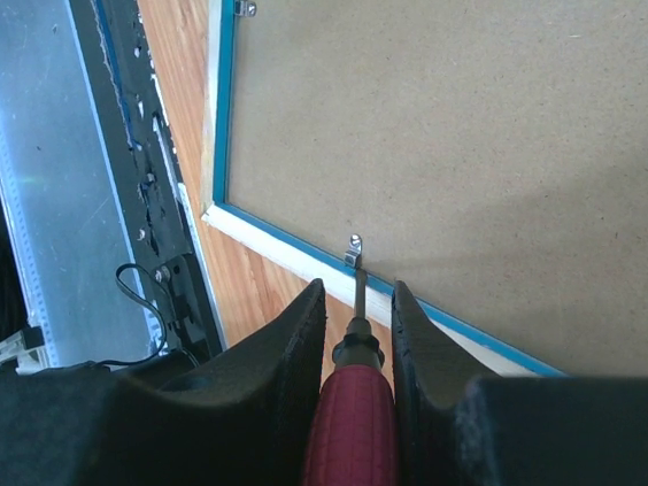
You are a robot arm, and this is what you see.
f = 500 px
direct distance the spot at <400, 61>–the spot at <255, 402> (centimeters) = 17.9
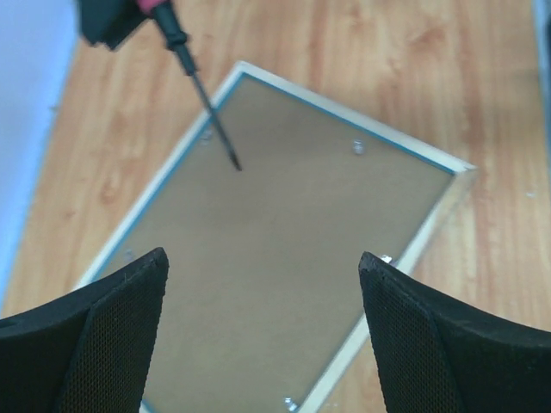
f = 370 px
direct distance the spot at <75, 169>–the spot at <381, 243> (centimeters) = 47.6
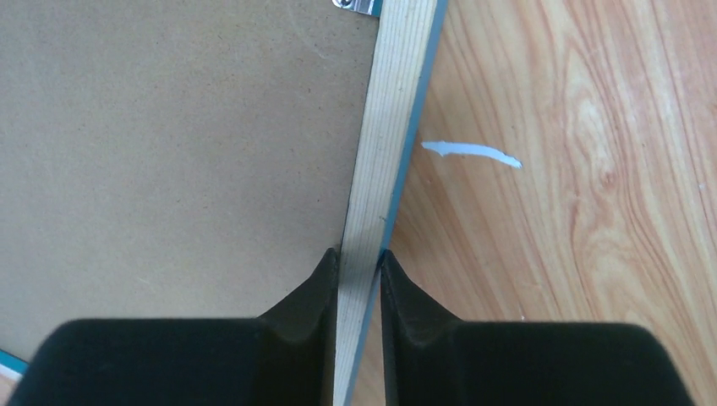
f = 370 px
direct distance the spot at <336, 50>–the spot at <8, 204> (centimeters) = 22.6
